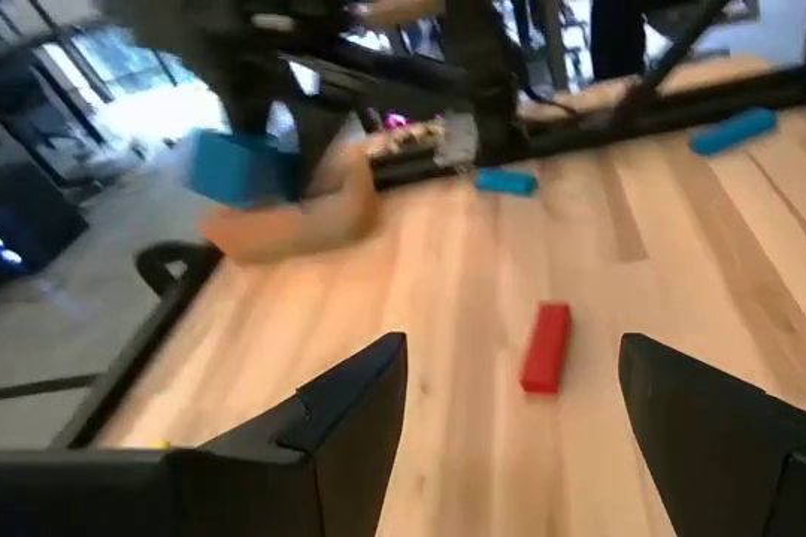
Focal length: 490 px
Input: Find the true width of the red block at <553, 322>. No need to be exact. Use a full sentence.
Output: The red block at <553, 322> measures 3 cm across.
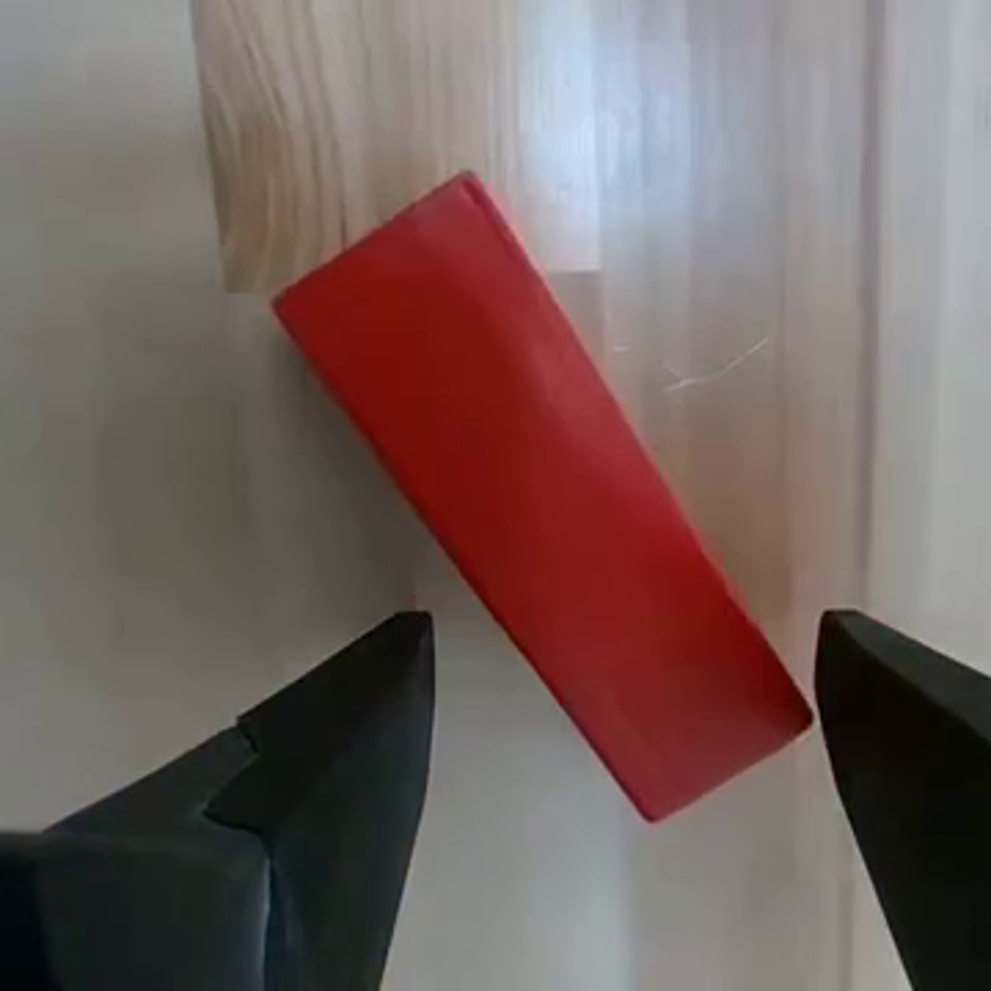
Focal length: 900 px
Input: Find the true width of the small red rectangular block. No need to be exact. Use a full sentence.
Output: The small red rectangular block measures 2 cm across.
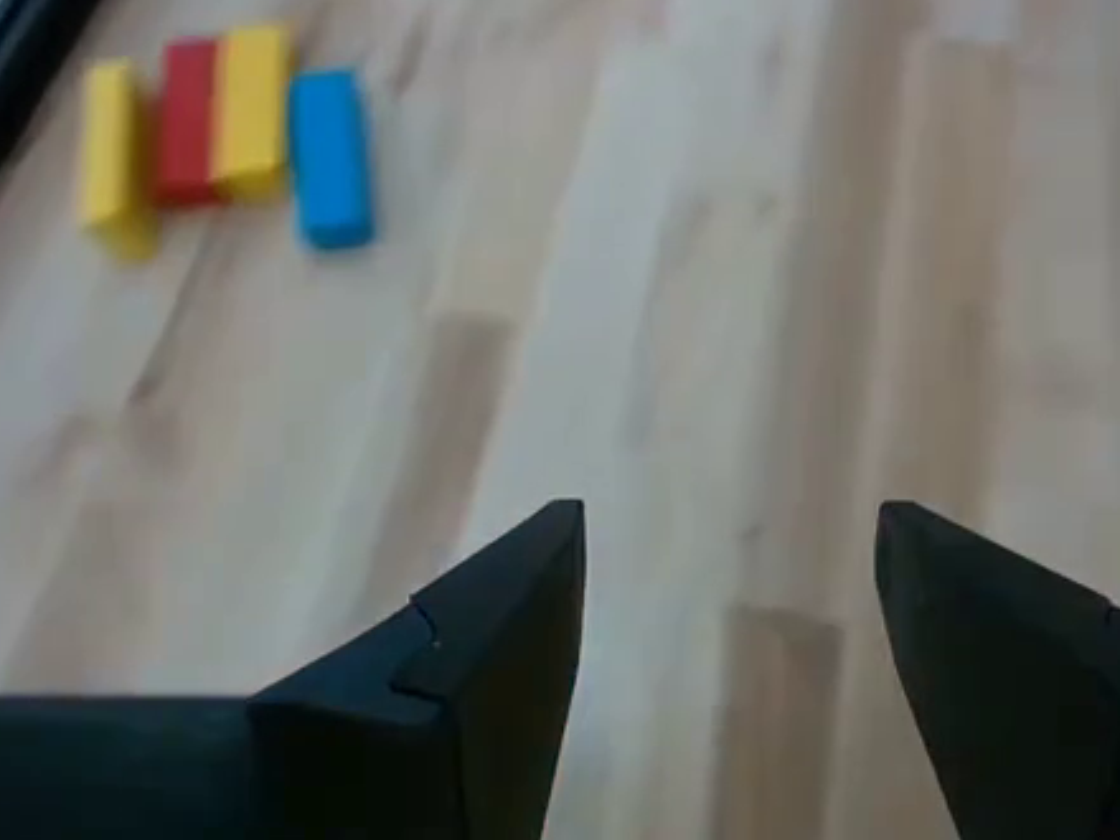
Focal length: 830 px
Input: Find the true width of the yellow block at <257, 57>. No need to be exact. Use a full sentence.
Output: The yellow block at <257, 57> measures 3 cm across.
